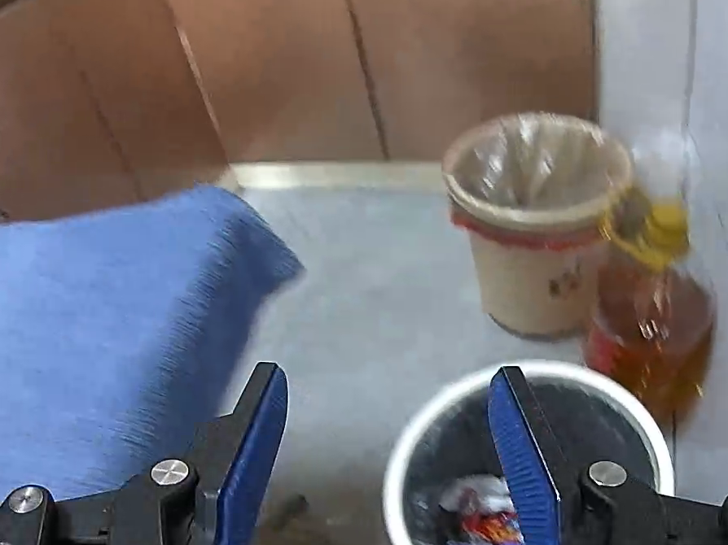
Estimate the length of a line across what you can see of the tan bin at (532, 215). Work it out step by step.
Real size ≈ 35.6 cm
Edge pixels: (494, 320), (554, 113)
Size in the image = sqrt((554 - 494)^2 + (320 - 113)^2) = 216 px
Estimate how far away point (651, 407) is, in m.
0.567
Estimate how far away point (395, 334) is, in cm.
86.5
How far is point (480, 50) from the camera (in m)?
0.890
